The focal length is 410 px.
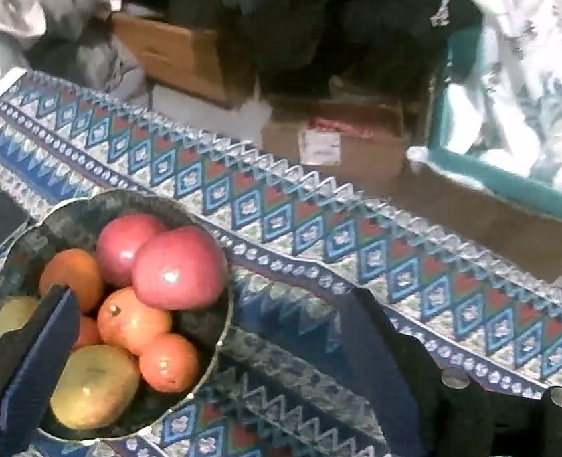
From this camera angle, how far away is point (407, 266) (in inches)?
14.32

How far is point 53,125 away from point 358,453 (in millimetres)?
516

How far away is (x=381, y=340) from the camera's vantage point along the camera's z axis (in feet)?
0.31

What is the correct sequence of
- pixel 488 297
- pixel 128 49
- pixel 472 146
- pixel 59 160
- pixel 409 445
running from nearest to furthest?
pixel 409 445
pixel 488 297
pixel 59 160
pixel 472 146
pixel 128 49

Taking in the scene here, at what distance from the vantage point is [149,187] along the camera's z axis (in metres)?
0.43

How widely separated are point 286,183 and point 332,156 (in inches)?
14.05

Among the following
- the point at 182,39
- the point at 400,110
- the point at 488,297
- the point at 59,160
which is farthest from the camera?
the point at 182,39

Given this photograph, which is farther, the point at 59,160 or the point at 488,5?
the point at 59,160

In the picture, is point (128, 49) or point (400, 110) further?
point (128, 49)

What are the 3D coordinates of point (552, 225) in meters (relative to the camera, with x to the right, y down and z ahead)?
(0.370, 0.006, 0.471)

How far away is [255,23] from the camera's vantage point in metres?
0.53

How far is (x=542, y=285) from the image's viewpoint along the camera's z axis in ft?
1.10

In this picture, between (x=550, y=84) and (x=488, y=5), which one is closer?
(x=488, y=5)

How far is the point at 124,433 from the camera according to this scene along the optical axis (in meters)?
0.26

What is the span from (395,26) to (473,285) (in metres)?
0.38

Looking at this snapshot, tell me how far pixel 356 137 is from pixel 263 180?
36.0cm

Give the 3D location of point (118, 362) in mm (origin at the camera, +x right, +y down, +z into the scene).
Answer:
(-118, 104, 284)

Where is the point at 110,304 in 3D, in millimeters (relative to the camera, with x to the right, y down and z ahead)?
(-139, 66, 319)

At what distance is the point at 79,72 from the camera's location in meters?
0.81

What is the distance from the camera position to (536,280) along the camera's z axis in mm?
340

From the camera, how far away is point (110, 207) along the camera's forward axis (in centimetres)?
39.2

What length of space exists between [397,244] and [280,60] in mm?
342

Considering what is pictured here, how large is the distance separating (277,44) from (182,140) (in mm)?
221
